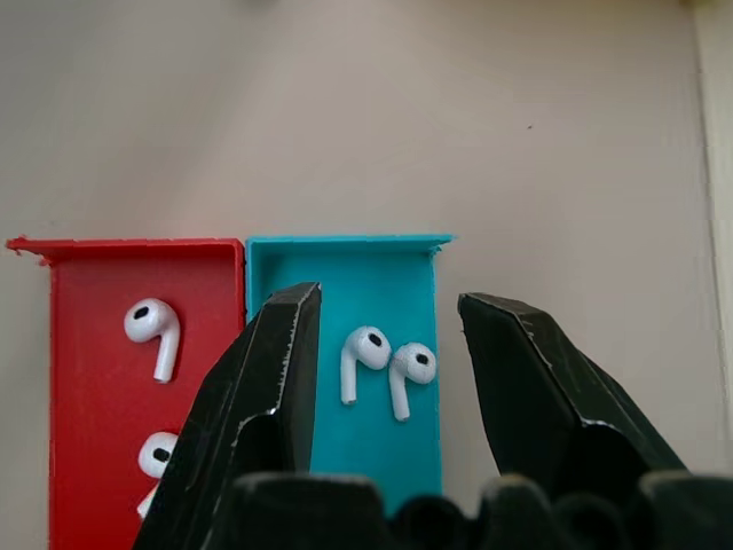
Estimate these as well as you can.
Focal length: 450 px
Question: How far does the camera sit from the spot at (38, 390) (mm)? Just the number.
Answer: 165

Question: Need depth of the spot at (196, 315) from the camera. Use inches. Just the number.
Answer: 6.9

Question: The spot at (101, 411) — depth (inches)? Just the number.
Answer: 6.6

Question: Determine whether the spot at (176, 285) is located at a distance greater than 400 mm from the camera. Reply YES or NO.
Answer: NO

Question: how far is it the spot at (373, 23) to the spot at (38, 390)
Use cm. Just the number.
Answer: 20.1

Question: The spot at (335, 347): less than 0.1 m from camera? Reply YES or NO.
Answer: NO

